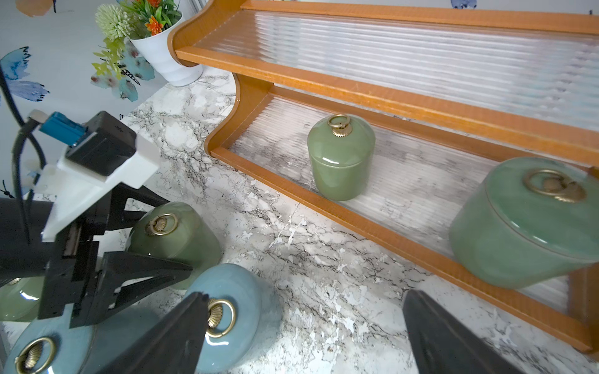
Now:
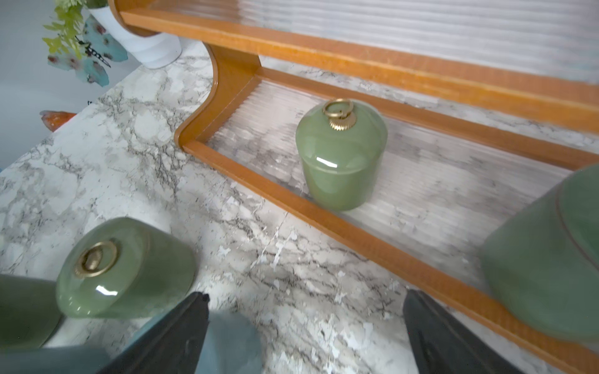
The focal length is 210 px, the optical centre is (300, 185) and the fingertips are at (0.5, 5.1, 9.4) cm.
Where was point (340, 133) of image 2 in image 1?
[340, 139]
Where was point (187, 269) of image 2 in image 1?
[215, 250]
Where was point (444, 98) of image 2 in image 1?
[404, 116]
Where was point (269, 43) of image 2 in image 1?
[292, 78]
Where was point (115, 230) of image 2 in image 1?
[174, 208]
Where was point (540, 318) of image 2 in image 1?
[485, 270]
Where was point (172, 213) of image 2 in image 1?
[202, 206]
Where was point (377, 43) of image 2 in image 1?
[365, 78]
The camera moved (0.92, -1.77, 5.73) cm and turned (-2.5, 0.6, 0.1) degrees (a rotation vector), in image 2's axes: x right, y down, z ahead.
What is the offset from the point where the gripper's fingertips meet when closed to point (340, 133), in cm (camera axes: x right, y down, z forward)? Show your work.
In image 1: (340, 139)
Lens distortion: small
Corrected for the turn = (340, 139) rotated by (2.5, -0.6, -0.1) degrees = (338, 129)
Parallax in y = 129 - 133 = -4 px, too small to triangulate
Estimated depth ≈ 15.8 cm
Right of the camera ≈ 3.0 cm
Down from the camera ≈ -3.7 cm
Offset = (right, down, depth) - fingertips = (3.0, -3.7, 15.8) - (0.5, 5.1, 9.4) = (2.5, -8.8, 6.4) cm
Between the fingers? no
